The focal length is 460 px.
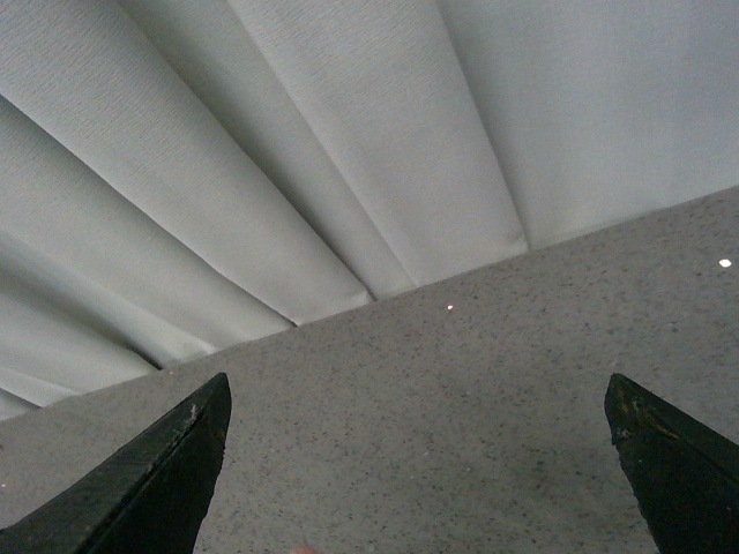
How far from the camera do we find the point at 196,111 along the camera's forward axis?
0.862 ft

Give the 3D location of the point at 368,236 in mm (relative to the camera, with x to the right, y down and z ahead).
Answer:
(-1, -37, 363)

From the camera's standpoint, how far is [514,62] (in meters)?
0.265

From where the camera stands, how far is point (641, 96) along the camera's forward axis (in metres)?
0.266

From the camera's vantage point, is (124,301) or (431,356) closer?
(431,356)

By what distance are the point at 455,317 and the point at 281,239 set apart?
149 millimetres

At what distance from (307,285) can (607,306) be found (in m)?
0.226

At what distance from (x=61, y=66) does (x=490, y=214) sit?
0.266 meters

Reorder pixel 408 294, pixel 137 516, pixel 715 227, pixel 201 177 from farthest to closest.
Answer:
1. pixel 408 294
2. pixel 715 227
3. pixel 201 177
4. pixel 137 516

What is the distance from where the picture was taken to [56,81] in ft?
0.712

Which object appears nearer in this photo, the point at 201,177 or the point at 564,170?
the point at 201,177

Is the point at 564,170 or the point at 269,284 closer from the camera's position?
the point at 564,170

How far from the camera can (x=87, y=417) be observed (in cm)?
51.0

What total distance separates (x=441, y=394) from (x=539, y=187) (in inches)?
6.68

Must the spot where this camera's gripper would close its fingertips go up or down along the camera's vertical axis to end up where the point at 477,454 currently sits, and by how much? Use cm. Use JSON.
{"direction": "down", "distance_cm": 9.1}

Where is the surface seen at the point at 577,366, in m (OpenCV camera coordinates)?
(0.138, 0.056, 0.305)

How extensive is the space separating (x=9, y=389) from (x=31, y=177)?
0.379 meters

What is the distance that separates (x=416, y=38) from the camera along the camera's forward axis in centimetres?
22.4

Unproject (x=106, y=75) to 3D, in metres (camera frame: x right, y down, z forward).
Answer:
(-0.130, -0.102, 0.224)

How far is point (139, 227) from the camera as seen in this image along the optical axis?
1.047 feet

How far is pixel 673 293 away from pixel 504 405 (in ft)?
0.440

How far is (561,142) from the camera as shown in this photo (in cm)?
30.6

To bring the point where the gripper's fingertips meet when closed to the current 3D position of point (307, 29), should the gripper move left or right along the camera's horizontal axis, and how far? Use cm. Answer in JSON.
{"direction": "left", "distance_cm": 3.6}

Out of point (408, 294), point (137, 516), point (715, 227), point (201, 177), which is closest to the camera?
point (137, 516)

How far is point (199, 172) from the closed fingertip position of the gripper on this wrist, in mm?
224

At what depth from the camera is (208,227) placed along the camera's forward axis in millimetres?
303

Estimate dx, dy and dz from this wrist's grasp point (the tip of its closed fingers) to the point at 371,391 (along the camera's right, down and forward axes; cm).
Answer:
(-0.7, 6.5, 26.6)
